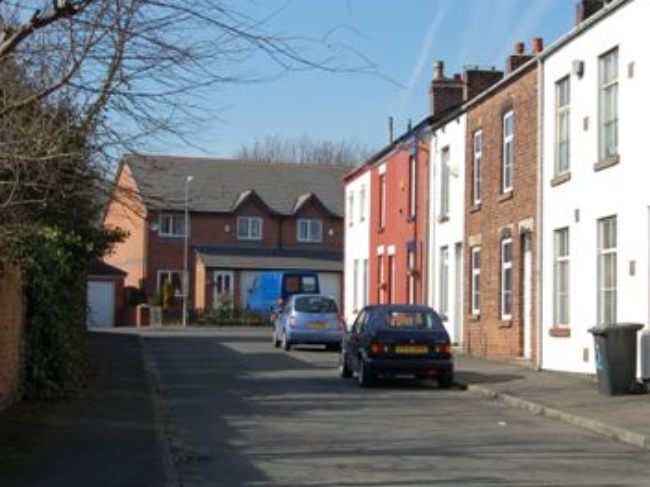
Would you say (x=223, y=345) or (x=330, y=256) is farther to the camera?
(x=330, y=256)

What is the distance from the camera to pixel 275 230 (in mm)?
68034

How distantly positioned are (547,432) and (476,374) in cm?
796

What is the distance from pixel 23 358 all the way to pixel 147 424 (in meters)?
2.70

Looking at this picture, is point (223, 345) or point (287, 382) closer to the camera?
point (287, 382)

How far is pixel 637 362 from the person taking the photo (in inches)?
740

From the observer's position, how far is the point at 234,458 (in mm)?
13095

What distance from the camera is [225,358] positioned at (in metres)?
30.4

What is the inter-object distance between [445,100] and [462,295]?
23.3 feet

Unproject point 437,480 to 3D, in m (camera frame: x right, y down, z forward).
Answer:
(1.09, 2.27, 11.51)

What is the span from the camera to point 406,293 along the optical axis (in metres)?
37.7

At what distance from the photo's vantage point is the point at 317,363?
28849mm

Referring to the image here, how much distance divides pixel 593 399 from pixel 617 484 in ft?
23.5

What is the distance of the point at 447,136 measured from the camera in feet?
109

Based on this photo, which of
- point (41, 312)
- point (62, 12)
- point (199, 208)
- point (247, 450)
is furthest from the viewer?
point (199, 208)

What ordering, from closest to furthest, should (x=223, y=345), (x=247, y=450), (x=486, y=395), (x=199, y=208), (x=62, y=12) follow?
(x=62, y=12) < (x=247, y=450) < (x=486, y=395) < (x=223, y=345) < (x=199, y=208)

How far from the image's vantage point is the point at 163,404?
60.5 feet

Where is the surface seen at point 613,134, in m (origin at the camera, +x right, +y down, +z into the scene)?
(5.08, -1.92, 20.80)

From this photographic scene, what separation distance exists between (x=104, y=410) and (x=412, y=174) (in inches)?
874

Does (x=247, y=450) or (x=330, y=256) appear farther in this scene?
(x=330, y=256)

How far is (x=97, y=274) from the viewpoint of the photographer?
60990mm

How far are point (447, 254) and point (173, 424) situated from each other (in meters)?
18.2

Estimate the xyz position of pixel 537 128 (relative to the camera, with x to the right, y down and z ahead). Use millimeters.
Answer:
(4427, -2386, 24584)
